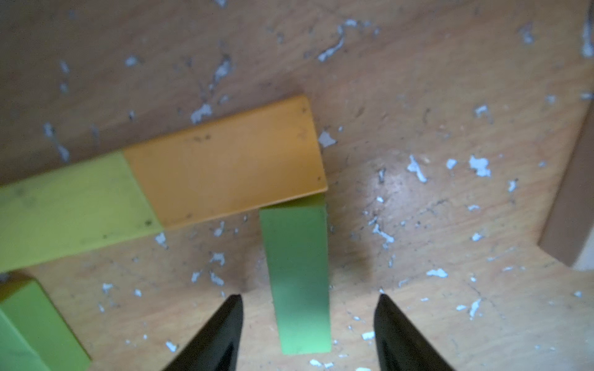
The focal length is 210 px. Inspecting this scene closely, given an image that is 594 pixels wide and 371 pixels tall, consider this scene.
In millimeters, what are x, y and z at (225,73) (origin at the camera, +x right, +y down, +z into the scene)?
(-26, -35, 68)

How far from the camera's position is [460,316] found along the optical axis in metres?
0.110

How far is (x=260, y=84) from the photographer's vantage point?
6.9 centimetres

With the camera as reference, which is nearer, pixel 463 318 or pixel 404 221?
pixel 404 221

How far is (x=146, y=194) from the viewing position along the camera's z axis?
71 millimetres

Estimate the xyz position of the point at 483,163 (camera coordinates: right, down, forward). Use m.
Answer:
(0.069, -0.009, 0.080)

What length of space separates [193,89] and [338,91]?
49 mm

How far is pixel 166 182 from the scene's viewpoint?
0.227 feet

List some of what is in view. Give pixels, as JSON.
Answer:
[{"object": "orange body plank", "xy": [224, 160]}]

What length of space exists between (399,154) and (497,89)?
0.119 feet

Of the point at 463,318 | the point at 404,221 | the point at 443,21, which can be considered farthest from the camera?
the point at 463,318

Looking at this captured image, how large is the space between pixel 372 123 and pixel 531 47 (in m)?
0.053

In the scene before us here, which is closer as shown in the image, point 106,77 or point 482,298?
point 106,77

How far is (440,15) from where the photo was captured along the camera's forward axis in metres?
0.063

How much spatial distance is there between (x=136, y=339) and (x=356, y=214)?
135 mm

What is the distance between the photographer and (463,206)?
0.087 meters

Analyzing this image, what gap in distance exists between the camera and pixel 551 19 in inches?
2.51

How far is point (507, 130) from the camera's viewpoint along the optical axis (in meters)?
0.076
